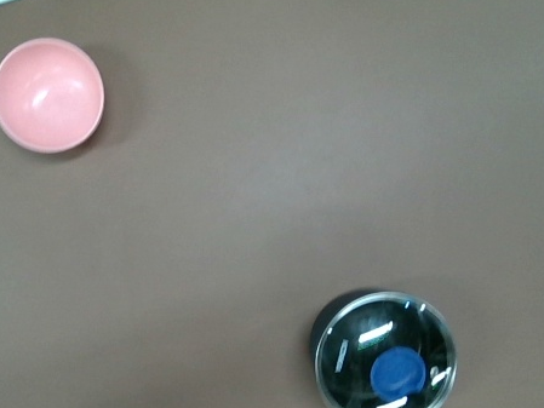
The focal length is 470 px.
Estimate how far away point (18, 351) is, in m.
0.646
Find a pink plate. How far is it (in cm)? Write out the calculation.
Position in the image: (46, 86)
Opposite edges: (47, 38), (47, 151)
Size in the image = 151 − 38 = 113 px
Actual size ≈ 14.2 cm
Distance from the camera = focal length × actual size / size in the image = 470 × 14.2 / 113 = 59.1 cm
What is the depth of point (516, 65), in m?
0.619
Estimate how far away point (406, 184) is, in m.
0.631
